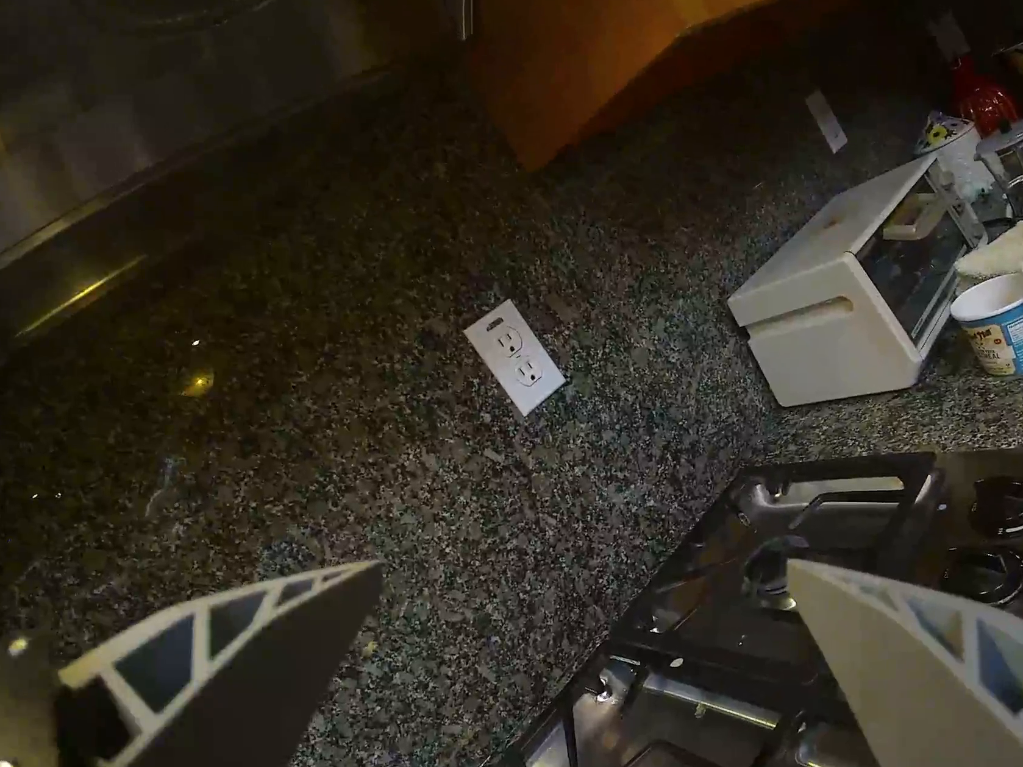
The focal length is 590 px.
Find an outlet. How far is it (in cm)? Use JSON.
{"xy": [504, 342], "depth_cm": 64.2}
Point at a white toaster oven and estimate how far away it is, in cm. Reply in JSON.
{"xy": [845, 308], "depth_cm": 69.4}
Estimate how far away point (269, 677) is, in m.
0.08
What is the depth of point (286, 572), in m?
0.50
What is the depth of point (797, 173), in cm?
96.8
